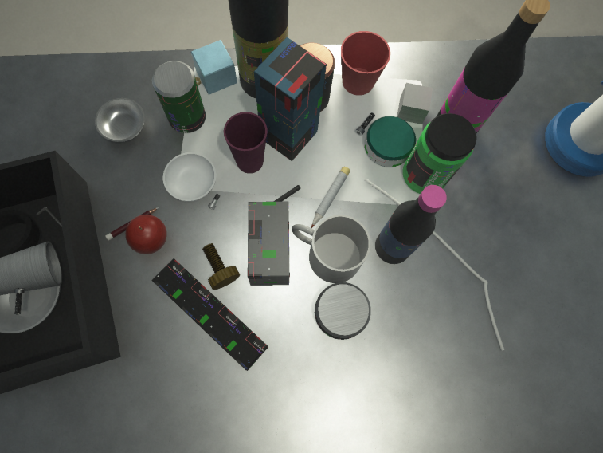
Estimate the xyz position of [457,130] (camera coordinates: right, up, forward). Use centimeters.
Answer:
(22.8, 14.0, 70.8)

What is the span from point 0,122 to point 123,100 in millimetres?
222

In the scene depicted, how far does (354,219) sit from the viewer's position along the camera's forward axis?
2.370 ft

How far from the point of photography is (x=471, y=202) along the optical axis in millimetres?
834

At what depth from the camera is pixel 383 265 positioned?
0.795 meters

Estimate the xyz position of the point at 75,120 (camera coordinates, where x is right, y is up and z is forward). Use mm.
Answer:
(-401, 187, 855)

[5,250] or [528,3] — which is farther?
[5,250]

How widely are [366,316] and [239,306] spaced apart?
0.652 ft

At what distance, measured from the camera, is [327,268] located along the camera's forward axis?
0.702 m

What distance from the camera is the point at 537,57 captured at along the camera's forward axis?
92.9cm

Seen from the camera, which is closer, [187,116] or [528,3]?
[528,3]

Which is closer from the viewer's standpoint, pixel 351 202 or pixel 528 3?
pixel 528 3

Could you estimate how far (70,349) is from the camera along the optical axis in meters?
0.735

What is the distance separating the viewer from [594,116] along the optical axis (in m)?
0.778

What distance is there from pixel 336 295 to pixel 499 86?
15.14 inches

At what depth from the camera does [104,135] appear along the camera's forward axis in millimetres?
828

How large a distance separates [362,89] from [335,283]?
0.357 meters

